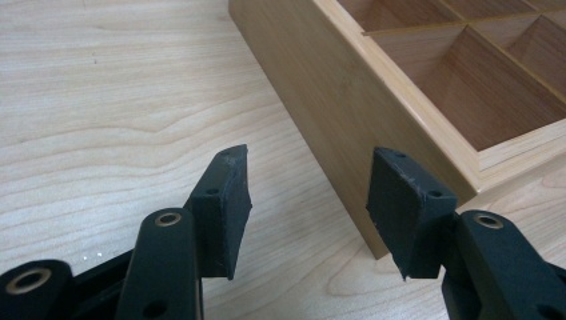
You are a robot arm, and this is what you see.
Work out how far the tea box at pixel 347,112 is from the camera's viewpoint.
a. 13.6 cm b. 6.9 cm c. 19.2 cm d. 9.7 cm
a. 13.6 cm
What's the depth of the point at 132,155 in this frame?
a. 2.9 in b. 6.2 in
b. 6.2 in
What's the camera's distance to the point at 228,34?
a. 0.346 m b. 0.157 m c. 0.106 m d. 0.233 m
d. 0.233 m
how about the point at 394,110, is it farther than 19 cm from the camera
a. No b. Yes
a. No
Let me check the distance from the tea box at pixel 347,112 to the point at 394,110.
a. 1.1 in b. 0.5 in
a. 1.1 in
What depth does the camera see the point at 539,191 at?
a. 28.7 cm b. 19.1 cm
b. 19.1 cm
